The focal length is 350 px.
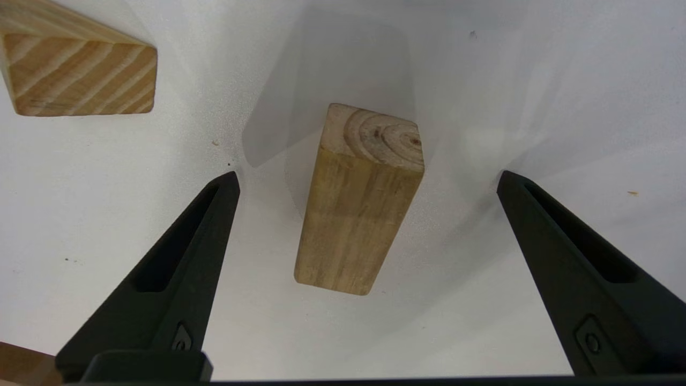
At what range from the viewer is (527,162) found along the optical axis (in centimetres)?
12.4

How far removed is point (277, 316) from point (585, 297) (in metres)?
0.17

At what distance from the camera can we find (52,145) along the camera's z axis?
13.6 centimetres

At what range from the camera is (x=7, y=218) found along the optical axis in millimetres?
167

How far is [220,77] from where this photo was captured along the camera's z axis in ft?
0.37

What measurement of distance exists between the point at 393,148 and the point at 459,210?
5.7 cm

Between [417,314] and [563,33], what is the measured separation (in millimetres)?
148

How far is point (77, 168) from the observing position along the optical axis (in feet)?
0.47

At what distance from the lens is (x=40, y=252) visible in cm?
18.3

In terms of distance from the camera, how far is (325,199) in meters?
0.10

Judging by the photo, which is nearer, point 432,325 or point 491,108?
point 491,108

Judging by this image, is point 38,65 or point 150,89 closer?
point 38,65

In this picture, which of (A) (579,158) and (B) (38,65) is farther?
(A) (579,158)

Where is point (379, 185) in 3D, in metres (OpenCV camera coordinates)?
(0.009, -0.003, 0.097)

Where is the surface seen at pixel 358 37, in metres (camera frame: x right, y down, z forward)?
(0.003, -0.047, 0.102)

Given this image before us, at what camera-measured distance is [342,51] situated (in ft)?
0.34

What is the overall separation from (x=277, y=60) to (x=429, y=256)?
0.349ft
